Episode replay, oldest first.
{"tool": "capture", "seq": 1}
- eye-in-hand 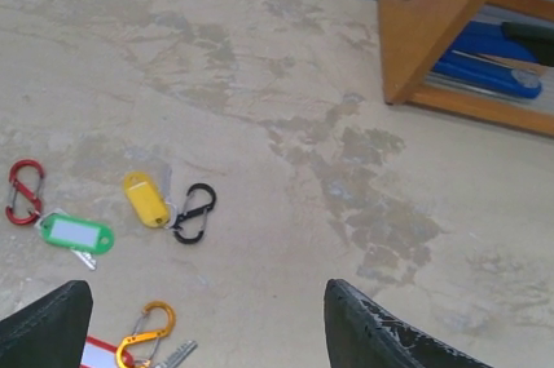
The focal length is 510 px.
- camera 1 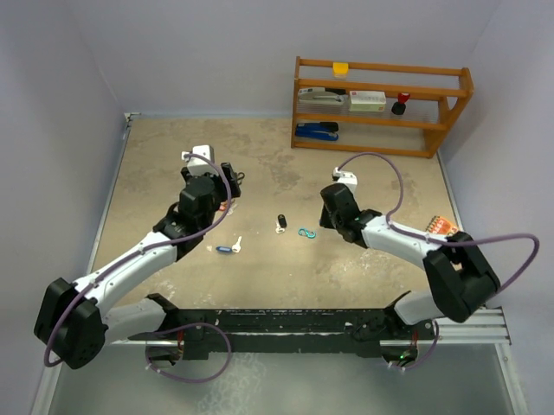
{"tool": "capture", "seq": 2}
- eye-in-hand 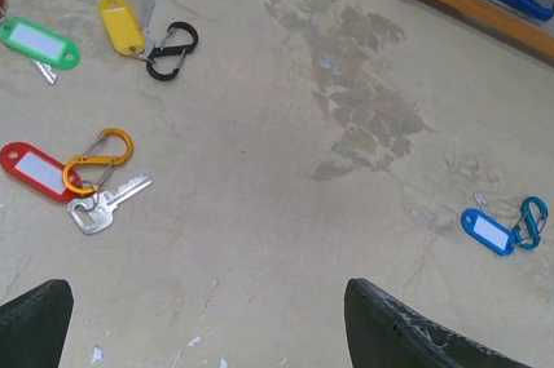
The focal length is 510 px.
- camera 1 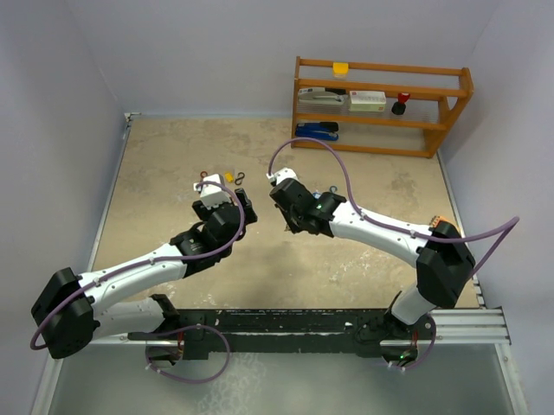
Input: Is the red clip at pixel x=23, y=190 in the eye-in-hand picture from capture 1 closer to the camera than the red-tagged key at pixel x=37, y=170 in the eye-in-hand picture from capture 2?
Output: No.
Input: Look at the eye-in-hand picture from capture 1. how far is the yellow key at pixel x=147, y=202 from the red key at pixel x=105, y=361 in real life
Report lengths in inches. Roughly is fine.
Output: 5 inches.
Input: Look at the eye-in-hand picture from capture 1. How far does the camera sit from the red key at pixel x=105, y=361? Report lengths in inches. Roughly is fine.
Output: 12 inches.
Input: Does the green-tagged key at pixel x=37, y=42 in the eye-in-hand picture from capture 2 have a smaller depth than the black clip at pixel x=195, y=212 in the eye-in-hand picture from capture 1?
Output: Yes.
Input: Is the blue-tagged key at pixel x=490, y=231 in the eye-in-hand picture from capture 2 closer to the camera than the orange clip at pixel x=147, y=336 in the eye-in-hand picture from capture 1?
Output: No.
